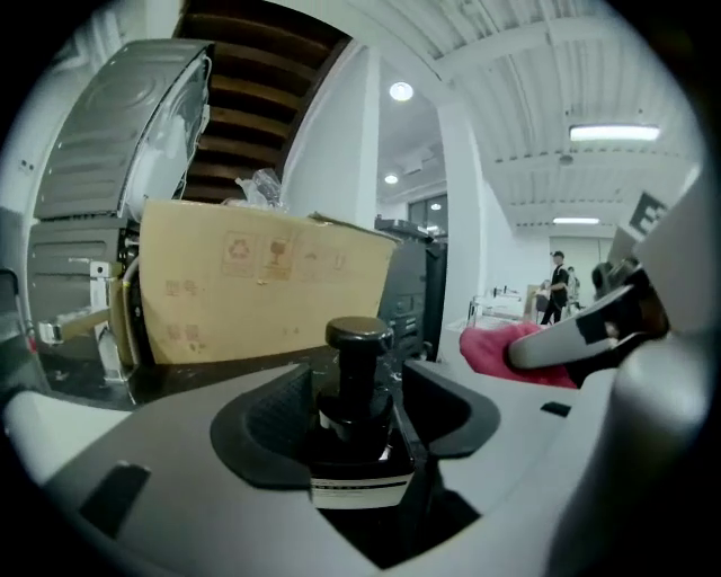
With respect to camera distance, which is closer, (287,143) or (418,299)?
(418,299)

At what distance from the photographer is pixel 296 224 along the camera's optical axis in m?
0.272

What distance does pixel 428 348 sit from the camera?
1291 mm

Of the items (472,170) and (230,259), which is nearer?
(230,259)

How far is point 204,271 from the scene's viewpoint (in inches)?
8.12

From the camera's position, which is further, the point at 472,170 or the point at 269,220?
the point at 472,170

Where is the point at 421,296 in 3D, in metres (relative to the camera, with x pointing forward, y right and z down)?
(1.103, 0.432, 0.099)

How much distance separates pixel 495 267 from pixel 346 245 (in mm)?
4503

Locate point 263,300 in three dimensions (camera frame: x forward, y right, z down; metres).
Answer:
(0.267, -0.162, 0.031)

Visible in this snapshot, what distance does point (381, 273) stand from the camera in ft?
1.393

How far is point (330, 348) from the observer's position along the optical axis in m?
0.349

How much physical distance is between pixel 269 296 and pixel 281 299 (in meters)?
0.020

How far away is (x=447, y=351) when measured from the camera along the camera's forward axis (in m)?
0.656

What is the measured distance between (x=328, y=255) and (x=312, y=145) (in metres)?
1.362

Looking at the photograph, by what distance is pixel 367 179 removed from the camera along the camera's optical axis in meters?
0.651

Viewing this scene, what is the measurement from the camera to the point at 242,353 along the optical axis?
0.261 meters

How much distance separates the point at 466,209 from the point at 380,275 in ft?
3.500

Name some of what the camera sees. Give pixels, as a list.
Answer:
- soap dispenser [353,442]
